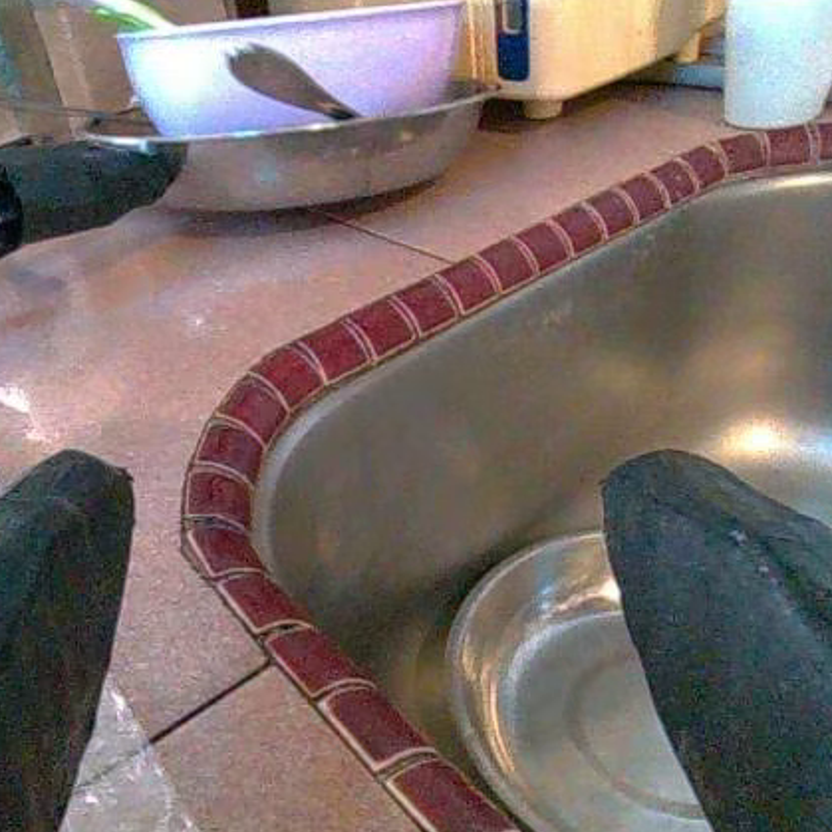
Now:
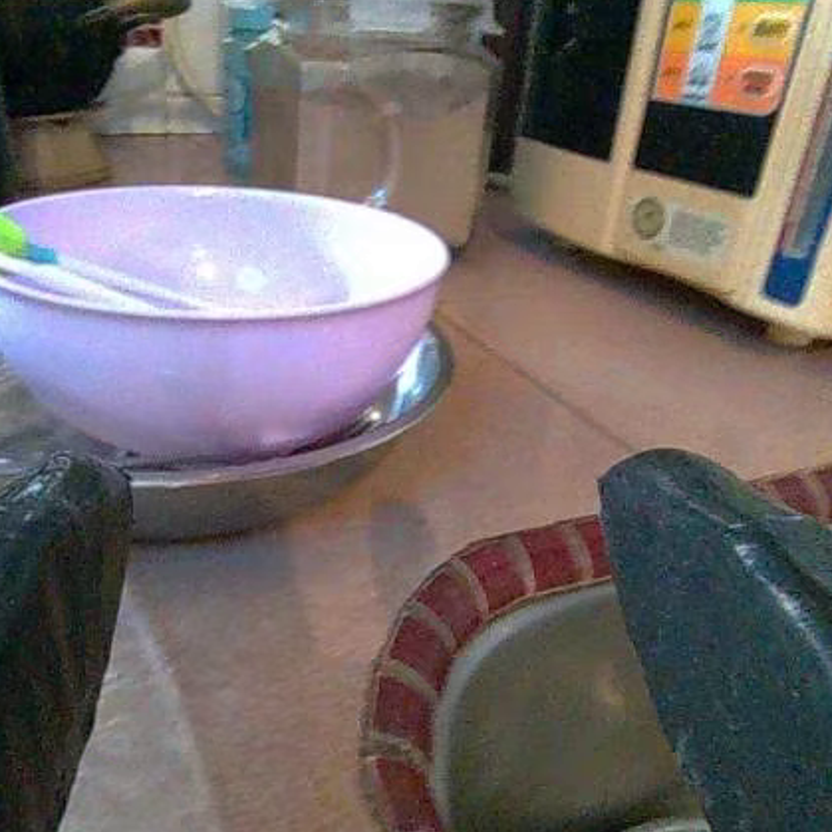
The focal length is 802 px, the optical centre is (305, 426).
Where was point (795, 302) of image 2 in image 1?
[526, 74]
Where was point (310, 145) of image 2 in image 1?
[62, 54]
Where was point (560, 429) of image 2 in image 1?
[341, 246]
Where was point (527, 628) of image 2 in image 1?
[331, 413]
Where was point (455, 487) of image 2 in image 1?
[251, 319]
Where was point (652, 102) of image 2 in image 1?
out of view
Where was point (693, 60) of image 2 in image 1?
out of view
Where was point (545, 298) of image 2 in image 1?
hidden
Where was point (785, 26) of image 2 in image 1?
out of view
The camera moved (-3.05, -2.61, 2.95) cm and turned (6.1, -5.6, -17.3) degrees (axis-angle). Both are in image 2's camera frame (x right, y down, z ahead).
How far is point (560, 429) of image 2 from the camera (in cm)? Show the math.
Same point in image 1: (341, 246)
Lens distortion: small
Without the rotation = (341, 246) rotated by (-6.1, 5.6, 17.3) degrees = (457, 361)
Disparity in x = 457 - 560 = -103 px
Pixels from centre = 457 - 305 = 152 px
Depth = (focal length * move right - pixels from centre * move ahead) / disparity = (802 * (-3.05) - 152 * 2.95) / (-103) = (-2446.1 - 448.4) / (-103) = -2894.5 / (-103) = 28.1 cm
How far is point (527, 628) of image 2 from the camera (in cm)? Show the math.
Same point in image 1: (331, 413)
Lens distortion: small
Without the rotation = (331, 413) rotated by (-6.1, 5.6, 17.3) degrees = (399, 518)
Disparity in x = 399 - 527 = -128 px
Pixels from centre = 399 - 305 = 94 px
Depth = (focal length * move right - pixels from centre * move ahead) / disparity = (802 * (-3.05) - 94 * 2.95) / (-128) = (-2446.1 - 277.3) / (-128) = -2723.4 / (-128) = 21.3 cm
